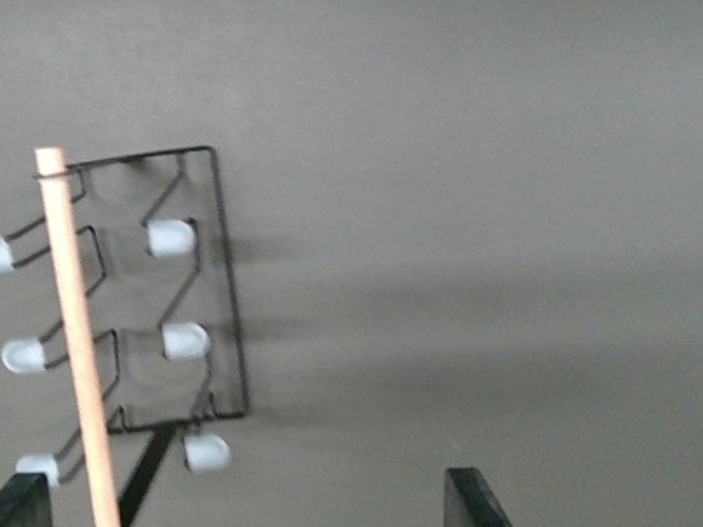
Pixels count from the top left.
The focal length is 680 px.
The z-distance from the camera to the point at <630, 510> is 24 inches.
The point at <131, 246> lies at a distance from the point at <453, 240> of about 10 inches.
From where the picture was taken, the point at <96, 60> is about 20 inches away.
The image puts the point at <131, 246> at a depth of 21 inches.
The estimated distance from the point at <406, 199> to the point at <96, 60> is 10 inches.
